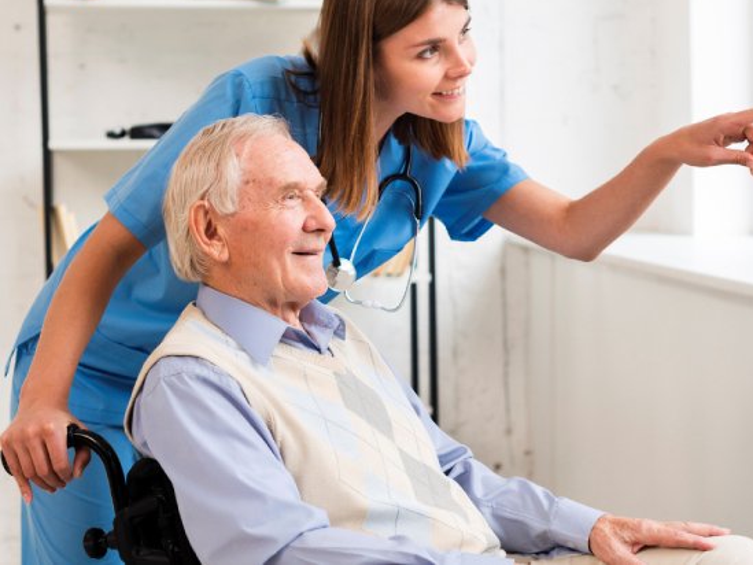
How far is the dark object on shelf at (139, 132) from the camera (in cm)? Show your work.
Edges: (105, 133), (168, 130)
Actual span ≈ 16.6 cm
Apparent span = √((168 − 105)² + (133 − 130)²) = 63 px
Focal length ≈ 1150 px
Distance = focal length × actual span / apparent span = 1150 × 16.6 / 63 = 303.0 cm
